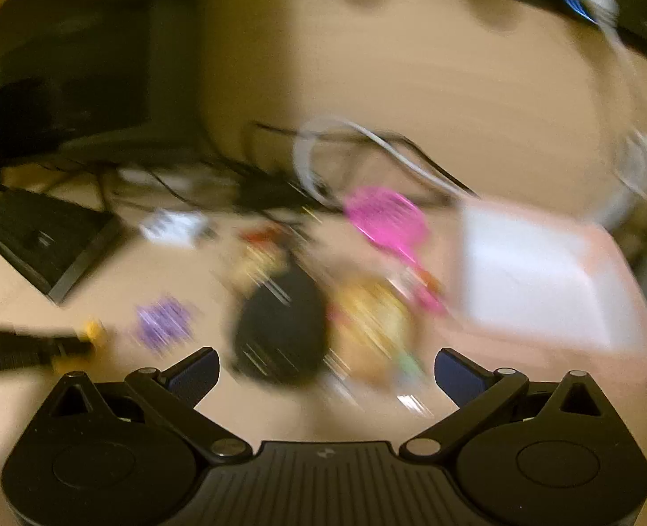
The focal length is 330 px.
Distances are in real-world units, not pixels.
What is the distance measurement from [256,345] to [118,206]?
0.399 m

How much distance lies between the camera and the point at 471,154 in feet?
1.183

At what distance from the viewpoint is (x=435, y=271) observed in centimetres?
32.4

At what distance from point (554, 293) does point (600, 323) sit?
0.064 m

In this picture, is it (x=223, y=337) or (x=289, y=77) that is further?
(x=289, y=77)

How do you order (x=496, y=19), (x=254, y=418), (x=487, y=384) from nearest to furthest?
(x=487, y=384) → (x=254, y=418) → (x=496, y=19)

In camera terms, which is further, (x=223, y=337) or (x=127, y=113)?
(x=127, y=113)

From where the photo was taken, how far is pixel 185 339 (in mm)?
257

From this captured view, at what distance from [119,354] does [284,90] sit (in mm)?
368

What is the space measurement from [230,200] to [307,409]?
0.314 metres

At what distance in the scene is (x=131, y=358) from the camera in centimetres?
23.7

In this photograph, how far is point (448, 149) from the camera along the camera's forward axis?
36.8cm

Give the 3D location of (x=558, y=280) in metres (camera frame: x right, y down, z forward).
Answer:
(0.262, 0.017, 0.303)

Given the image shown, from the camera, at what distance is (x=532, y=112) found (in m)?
0.300

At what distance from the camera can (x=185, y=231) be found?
14.32 inches

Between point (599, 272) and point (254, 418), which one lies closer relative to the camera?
point (254, 418)

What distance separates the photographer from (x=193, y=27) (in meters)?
0.255

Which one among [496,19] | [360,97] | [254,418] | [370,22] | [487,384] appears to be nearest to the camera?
[487,384]

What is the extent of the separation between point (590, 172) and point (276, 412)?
0.434 m

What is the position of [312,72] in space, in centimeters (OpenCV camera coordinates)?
(-1.4, -24.3, 37.1)

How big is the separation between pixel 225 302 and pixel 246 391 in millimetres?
97

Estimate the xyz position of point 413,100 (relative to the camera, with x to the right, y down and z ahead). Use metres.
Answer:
(0.106, -0.194, 0.350)

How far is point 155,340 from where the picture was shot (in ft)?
0.835
